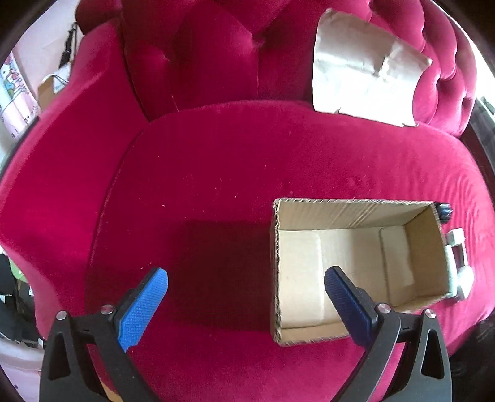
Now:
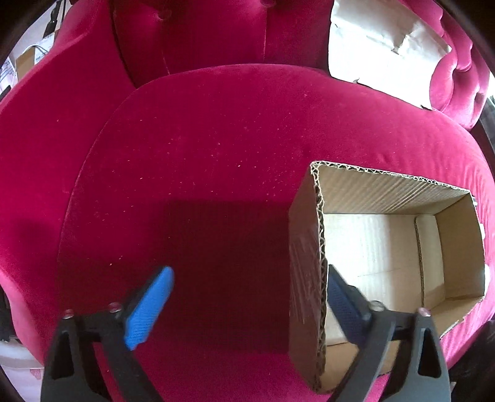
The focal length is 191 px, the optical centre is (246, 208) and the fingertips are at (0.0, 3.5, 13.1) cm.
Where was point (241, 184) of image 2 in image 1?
[236, 210]
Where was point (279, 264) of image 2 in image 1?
[264, 267]
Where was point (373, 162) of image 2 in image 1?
[343, 187]
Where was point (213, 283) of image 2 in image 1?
[217, 282]
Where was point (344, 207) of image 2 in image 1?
[311, 225]
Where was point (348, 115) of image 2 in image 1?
[326, 146]
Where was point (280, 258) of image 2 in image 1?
[265, 263]
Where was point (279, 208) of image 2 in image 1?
[264, 227]
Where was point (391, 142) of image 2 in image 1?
[364, 165]
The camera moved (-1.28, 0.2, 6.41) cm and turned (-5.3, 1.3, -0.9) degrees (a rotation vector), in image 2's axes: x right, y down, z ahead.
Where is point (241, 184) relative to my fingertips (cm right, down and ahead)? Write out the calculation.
In image 1: (236, 210)
Lens distortion: small
Corrected for the turn = (236, 210) rotated by (5.3, -1.3, 0.9) degrees = (232, 192)
Disparity in x = 232 − 241 = -9 px, too small to triangulate
Depth by eye ≈ 17.5 cm
Right of the camera = (x − centre x) × depth ÷ focal length = (241 − 246) × 17.5 ÷ 191 = -0.5 cm
Down from the camera = (y − centre y) × depth ÷ focal length = (184 − 208) × 17.5 ÷ 191 = -2.2 cm
From the fingertips = (right, down, depth) − fingertips = (-0.5, -2.2, 17.5) − (0.0, 3.5, 13.1) = (-0.5, -5.7, 4.4) cm
Between the fingers? no
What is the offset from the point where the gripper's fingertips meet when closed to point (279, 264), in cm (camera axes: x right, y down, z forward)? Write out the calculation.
In image 1: (264, 267)
Lens distortion: small
Corrected for the turn = (264, 267) rotated by (5.3, -1.3, 0.9) degrees = (258, 248)
Disparity in x = 258 − 279 = -21 px
Pixels from centre = 258 − 246 = 12 px
Depth = (focal length × move right − pixels from centre × move ahead) ÷ disparity = (191 × (-1.28) − 12 × 6.41) ÷ (-21) = (-244.48 − 76.92) ÷ (-21) = -321.4 ÷ (-21) = 15.3 cm
Right of the camera ≈ 2.8 cm
Down from the camera ≈ 4.7 cm
From the fingertips = (right, down, depth) − fingertips = (2.8, 4.7, 15.3) − (0.0, 3.5, 13.1) = (2.8, 1.2, 2.2) cm
Between the fingers? no
